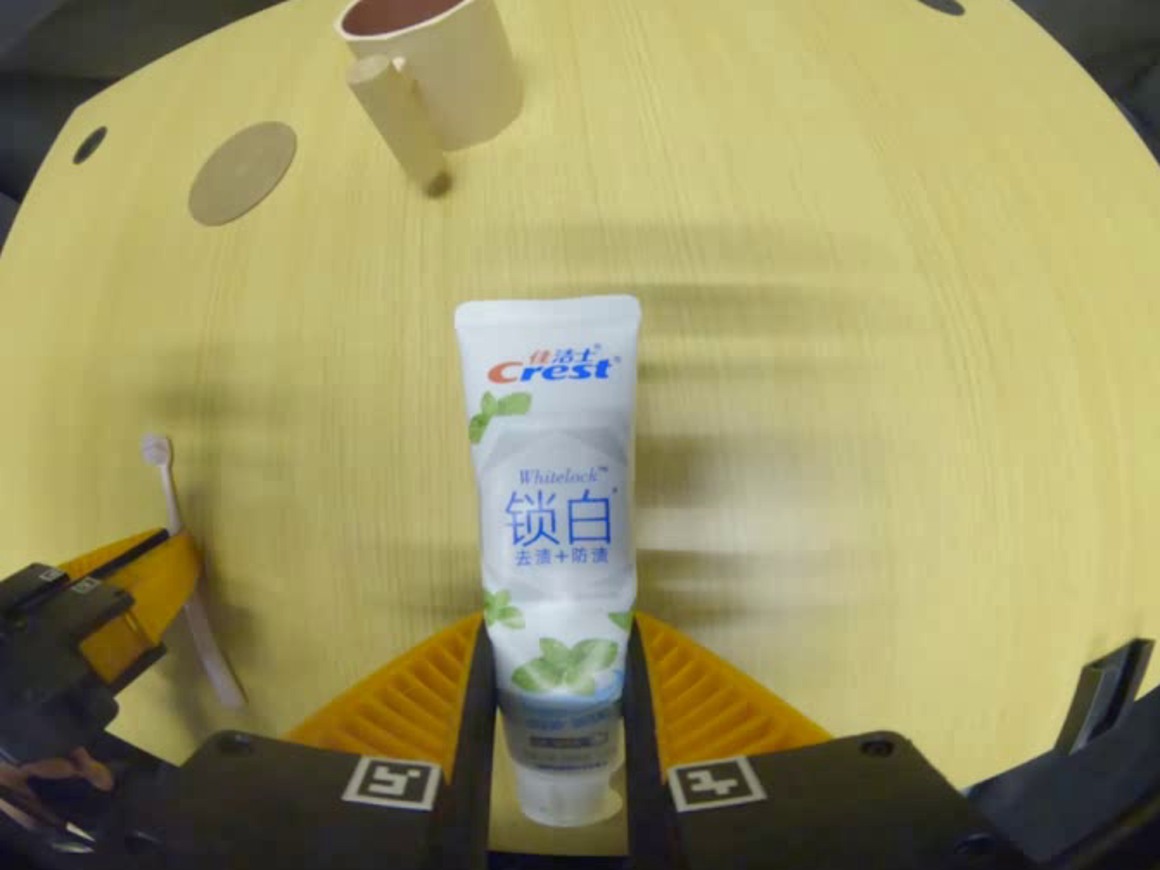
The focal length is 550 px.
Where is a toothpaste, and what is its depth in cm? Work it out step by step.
Pixel: (548, 350)
Edge pixels: (480, 565), (634, 559)
Span in the image = sqrt((634 - 480)^2 + (565 - 559)^2) = 154 px
True span: about 3.6 cm
Distance = focal length * true span / span in the image = 550 * 3.6 / 154 = 12.9 cm
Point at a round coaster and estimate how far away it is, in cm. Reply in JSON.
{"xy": [249, 159], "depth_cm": 32.6}
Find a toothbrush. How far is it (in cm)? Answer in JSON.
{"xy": [158, 441], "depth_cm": 27.2}
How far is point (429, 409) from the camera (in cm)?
25.2
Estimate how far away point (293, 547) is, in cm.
24.4
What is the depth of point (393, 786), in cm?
6.0
